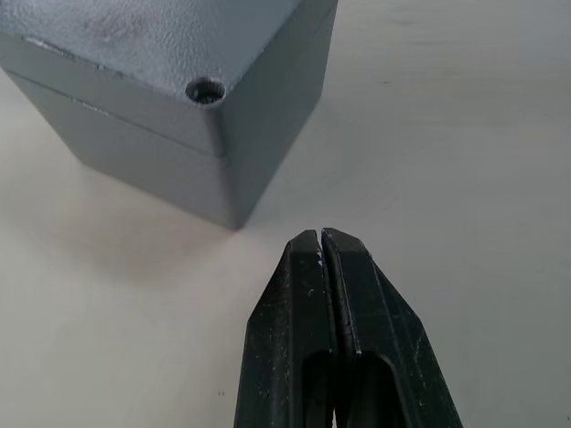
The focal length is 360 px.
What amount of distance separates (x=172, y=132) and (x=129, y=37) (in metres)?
0.024

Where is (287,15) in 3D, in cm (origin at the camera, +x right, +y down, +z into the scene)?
(0.1, -5.1, 9.0)

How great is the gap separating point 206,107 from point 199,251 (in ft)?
0.195

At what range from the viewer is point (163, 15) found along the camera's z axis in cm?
8.9

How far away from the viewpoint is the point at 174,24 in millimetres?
87

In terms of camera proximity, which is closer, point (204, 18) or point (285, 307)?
point (285, 307)

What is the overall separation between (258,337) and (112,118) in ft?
0.233

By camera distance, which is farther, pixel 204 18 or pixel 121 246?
pixel 121 246

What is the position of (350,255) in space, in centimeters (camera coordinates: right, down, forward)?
(1.3, 0.9, 7.4)

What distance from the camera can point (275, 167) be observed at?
136 millimetres

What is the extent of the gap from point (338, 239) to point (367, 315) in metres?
0.023

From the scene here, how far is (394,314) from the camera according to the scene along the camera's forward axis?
63mm

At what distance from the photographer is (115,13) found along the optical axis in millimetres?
88

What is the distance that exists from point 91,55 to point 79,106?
0.022m

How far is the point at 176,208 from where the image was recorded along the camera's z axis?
0.131m

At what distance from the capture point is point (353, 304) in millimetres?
63

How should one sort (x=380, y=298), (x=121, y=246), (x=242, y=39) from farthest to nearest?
(x=121, y=246) > (x=242, y=39) > (x=380, y=298)

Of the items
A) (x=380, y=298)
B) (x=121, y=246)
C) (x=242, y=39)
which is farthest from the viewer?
(x=121, y=246)

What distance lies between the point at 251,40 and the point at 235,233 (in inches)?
2.53

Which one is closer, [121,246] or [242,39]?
[242,39]

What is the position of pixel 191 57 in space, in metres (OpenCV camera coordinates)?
(-0.021, -0.036, 0.081)

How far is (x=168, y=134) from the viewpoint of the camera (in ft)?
0.295

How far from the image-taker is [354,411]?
0.062 m
